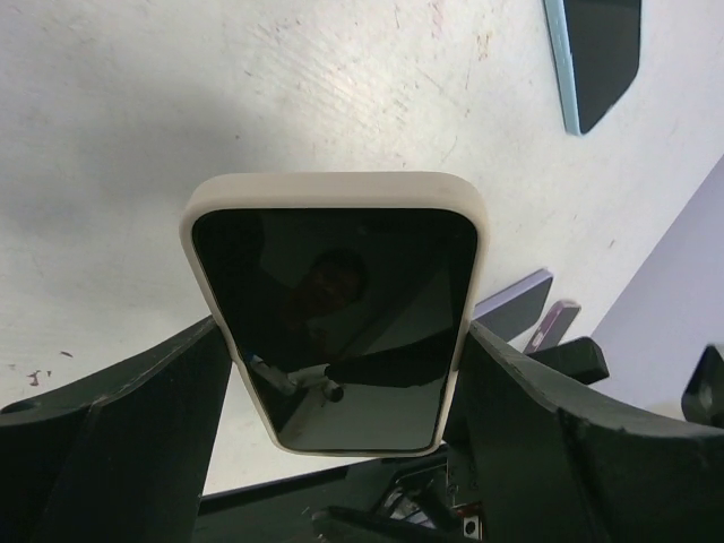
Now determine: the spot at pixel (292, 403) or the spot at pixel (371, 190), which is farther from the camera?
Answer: the spot at pixel (292, 403)
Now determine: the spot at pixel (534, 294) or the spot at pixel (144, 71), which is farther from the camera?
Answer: the spot at pixel (534, 294)
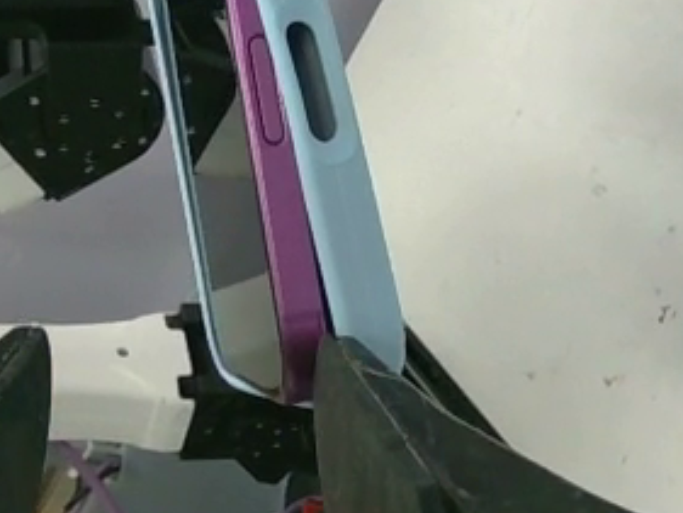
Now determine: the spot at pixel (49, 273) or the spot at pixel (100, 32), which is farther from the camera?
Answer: the spot at pixel (49, 273)
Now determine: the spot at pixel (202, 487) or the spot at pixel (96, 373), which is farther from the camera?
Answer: the spot at pixel (202, 487)
